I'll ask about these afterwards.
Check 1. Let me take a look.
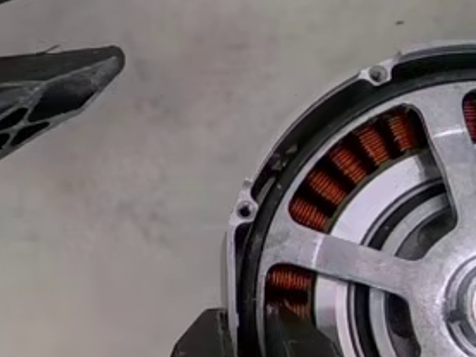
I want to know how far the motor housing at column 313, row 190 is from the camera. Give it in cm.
10.4
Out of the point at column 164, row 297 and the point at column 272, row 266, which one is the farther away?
point at column 164, row 297
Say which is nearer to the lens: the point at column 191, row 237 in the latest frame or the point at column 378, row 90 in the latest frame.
point at column 378, row 90 in the latest frame
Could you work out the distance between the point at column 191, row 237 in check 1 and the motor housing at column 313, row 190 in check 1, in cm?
11.1
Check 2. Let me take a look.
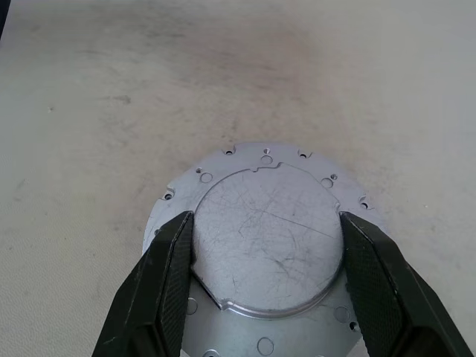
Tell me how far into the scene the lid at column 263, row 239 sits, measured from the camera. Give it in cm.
10.0
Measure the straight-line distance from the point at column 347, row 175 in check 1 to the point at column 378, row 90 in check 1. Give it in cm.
1.4
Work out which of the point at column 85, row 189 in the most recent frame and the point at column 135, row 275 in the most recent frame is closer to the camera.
point at column 135, row 275 in the most recent frame
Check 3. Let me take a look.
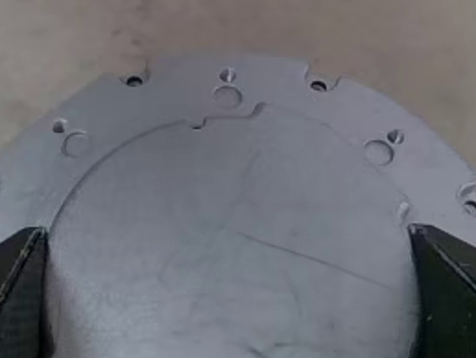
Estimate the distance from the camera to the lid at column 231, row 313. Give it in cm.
9.8
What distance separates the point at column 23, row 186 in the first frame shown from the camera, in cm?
24.3
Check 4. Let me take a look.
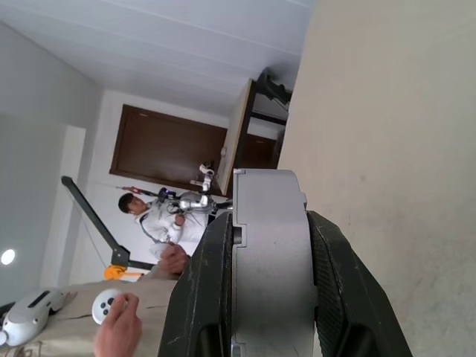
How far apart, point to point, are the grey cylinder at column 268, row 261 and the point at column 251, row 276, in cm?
0.6
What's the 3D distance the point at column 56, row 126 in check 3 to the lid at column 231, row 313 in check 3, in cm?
4.2
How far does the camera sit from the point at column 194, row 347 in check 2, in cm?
8.6
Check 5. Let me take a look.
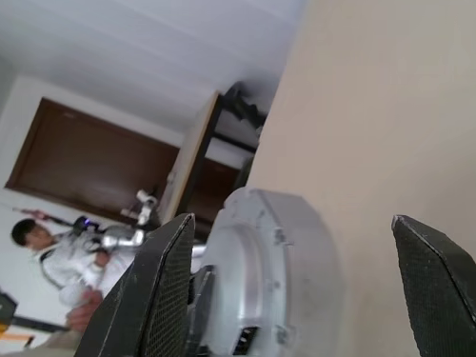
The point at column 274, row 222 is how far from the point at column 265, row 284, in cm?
2.0
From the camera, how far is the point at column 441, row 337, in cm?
7.8
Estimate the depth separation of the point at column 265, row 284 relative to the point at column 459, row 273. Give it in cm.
4.4
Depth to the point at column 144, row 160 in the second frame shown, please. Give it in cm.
16.0
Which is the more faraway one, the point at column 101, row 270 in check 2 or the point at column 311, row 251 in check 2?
point at column 101, row 270 in check 2
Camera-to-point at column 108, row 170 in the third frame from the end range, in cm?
10.8
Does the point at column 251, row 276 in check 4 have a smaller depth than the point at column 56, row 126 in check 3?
yes
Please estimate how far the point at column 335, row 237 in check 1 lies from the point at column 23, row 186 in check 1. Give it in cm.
17.1
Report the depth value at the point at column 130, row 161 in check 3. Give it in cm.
10.9
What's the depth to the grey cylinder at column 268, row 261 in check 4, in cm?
8.1
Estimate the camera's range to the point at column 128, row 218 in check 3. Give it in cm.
10.3
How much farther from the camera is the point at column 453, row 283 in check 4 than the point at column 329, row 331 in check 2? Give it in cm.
10.0
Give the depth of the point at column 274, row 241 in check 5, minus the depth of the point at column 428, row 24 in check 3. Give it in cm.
-5.7
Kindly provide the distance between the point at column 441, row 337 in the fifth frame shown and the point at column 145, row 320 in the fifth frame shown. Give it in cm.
6.2
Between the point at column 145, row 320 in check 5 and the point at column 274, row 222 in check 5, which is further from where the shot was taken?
point at column 274, row 222 in check 5
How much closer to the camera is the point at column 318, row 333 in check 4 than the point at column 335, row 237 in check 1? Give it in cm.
2.6
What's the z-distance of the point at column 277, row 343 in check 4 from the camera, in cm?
7.8
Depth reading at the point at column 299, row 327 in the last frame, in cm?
11.6
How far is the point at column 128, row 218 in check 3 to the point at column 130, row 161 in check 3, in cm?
1.0
